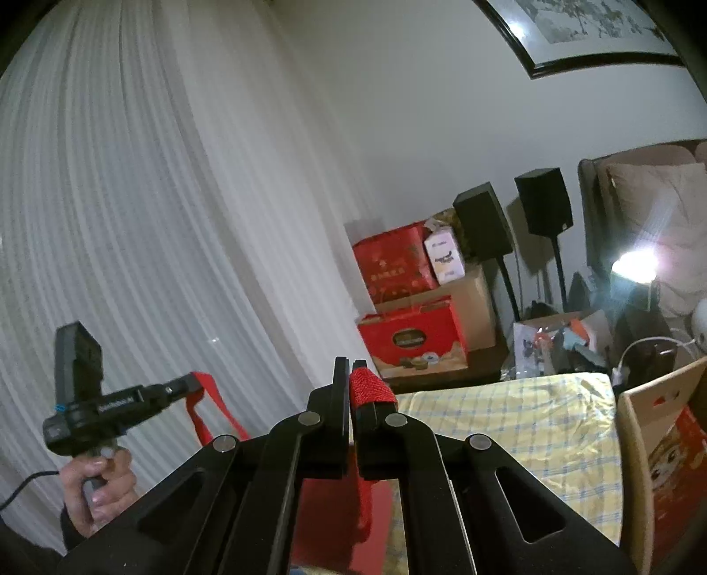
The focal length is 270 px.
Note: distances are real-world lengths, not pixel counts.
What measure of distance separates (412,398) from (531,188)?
0.808 meters

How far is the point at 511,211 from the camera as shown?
3.152 ft

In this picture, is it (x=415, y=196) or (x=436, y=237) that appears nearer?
(x=436, y=237)

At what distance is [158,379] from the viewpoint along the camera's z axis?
497 mm

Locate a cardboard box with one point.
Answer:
(663,442)

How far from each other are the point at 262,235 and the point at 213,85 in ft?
1.717

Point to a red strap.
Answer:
(219, 401)

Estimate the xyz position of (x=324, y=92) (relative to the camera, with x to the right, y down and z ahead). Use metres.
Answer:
(-0.109, -1.016, 1.103)

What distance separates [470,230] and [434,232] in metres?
0.124

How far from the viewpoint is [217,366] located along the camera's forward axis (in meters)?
0.608

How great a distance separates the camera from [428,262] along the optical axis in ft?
2.848

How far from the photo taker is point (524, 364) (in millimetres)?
634

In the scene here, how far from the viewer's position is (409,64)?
34.29 inches

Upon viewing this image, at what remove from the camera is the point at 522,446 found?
1.013 ft

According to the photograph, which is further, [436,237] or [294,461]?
[436,237]

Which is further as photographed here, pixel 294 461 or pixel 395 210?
pixel 395 210

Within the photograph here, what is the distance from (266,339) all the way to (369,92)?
3.800ft

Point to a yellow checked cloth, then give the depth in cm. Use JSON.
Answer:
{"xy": [508, 420], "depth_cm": 37.0}

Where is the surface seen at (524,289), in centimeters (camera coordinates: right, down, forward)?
(81.6, -2.2, 105.4)

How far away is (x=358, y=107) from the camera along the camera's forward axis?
1076 millimetres
